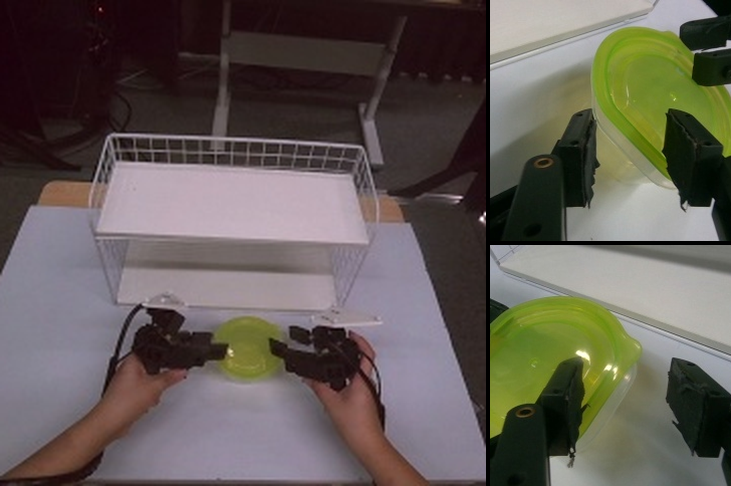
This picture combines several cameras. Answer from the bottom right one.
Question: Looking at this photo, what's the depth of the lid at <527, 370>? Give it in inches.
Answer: Somewhere near 4.2 in.

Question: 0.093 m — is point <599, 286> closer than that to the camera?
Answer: no

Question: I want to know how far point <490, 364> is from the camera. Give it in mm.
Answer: Somewhere near 112 mm.

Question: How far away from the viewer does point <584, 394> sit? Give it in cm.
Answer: Roughly 9.1 cm from the viewpoint.

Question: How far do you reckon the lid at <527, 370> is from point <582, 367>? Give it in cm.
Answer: It's about 3.1 cm.

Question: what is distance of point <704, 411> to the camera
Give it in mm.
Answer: Looks like 75 mm.

